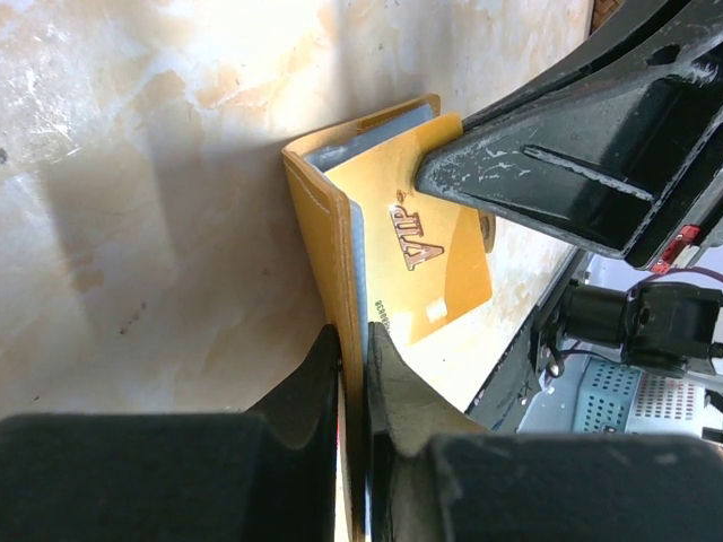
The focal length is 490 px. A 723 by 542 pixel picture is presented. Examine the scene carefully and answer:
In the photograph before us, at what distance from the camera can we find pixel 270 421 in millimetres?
78

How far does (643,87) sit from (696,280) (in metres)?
0.708

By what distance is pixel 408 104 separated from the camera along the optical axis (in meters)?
0.192

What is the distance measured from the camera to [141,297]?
11.6 cm

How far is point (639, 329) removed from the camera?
1.555ft

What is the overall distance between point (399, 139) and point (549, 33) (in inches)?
9.66

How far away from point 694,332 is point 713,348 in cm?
2.0

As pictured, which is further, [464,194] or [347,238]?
[464,194]

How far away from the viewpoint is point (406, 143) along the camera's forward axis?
0.158 metres

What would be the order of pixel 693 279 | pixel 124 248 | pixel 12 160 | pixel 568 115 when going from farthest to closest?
pixel 693 279
pixel 568 115
pixel 124 248
pixel 12 160

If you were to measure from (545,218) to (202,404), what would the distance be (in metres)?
0.129

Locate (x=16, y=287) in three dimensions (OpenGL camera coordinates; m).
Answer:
(-0.067, -0.003, -0.092)

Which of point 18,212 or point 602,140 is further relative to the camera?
point 602,140

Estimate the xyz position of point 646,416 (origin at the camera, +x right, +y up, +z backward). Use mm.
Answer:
(452, -230, -773)

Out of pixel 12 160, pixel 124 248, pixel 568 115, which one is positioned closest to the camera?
pixel 12 160

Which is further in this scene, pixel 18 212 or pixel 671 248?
pixel 671 248

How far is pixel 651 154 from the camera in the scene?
0.537 feet

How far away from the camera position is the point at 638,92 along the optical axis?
15.4cm

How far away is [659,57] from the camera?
0.480 ft

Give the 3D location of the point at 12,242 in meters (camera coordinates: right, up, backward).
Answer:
(-0.066, 0.005, -0.090)

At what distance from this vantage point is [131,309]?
11.4cm

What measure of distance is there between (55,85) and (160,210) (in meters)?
0.034

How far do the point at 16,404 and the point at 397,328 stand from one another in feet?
0.391
